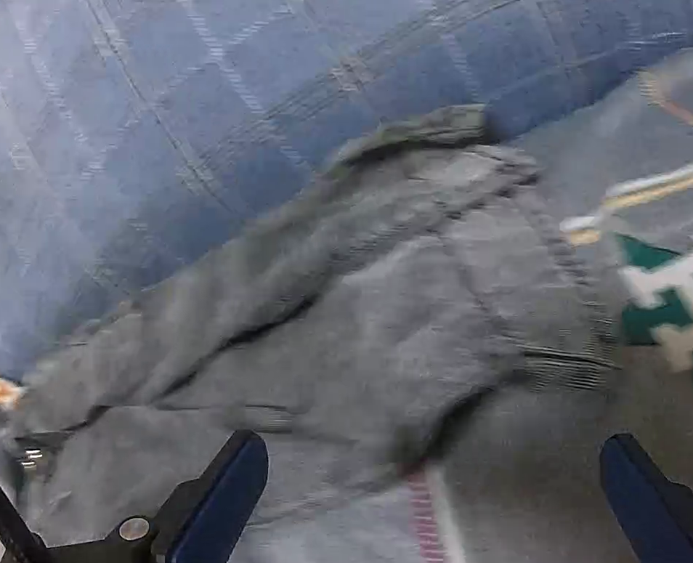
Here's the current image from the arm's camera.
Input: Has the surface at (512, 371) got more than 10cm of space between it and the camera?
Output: yep
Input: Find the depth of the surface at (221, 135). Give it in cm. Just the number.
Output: 34
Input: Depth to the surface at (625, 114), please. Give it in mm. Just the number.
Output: 258
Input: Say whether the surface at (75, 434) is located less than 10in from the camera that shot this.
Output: nope
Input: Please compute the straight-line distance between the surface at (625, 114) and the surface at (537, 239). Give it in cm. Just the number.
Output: 14
